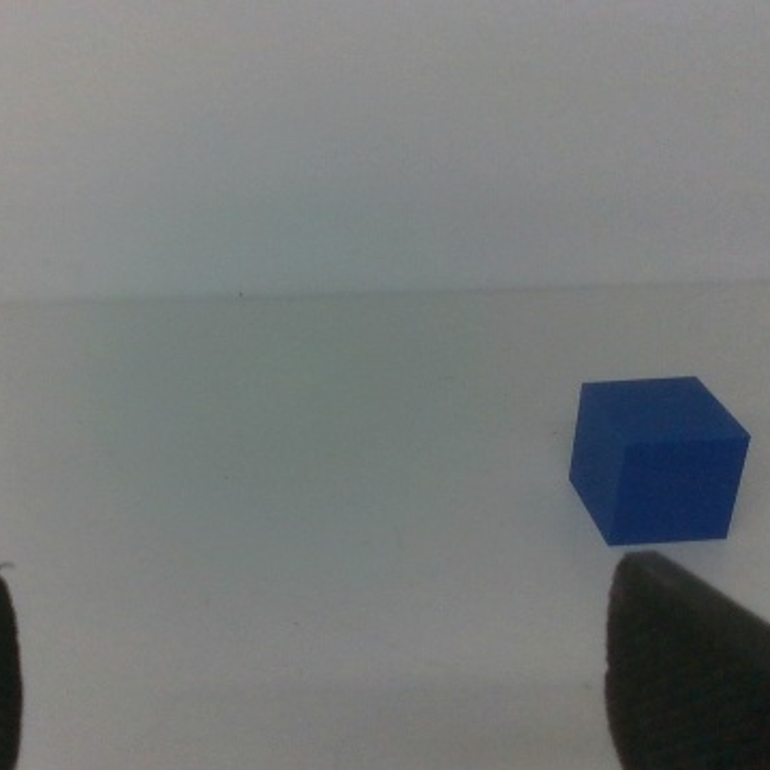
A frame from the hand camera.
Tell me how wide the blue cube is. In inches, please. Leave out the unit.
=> 2.8
